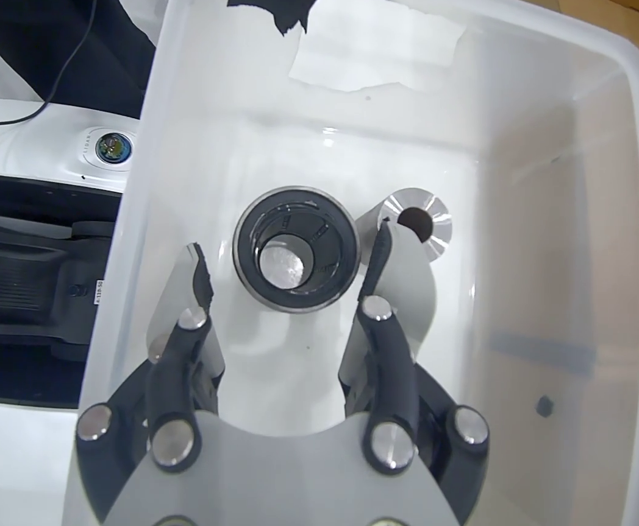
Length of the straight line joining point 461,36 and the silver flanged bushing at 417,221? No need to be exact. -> 8 cm
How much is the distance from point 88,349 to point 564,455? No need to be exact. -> 61 cm
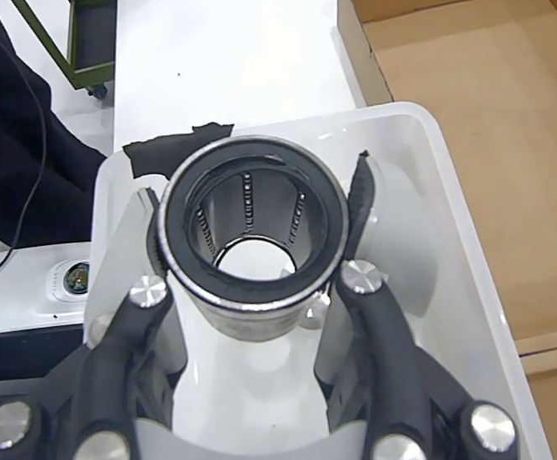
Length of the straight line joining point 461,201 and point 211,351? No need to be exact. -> 19 cm
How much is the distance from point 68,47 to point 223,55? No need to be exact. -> 88 cm
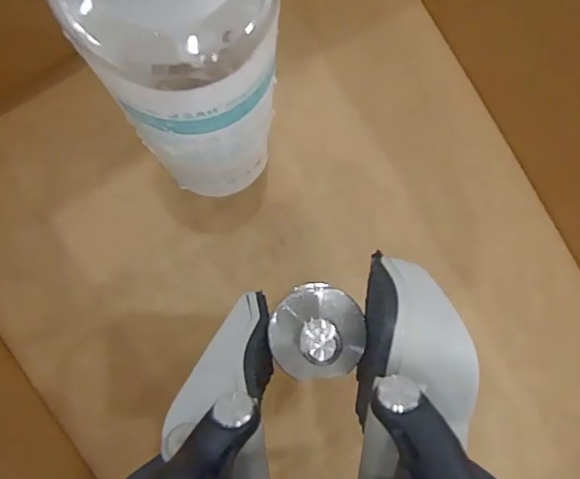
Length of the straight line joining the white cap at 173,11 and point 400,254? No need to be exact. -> 12 cm
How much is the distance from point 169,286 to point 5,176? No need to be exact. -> 7 cm
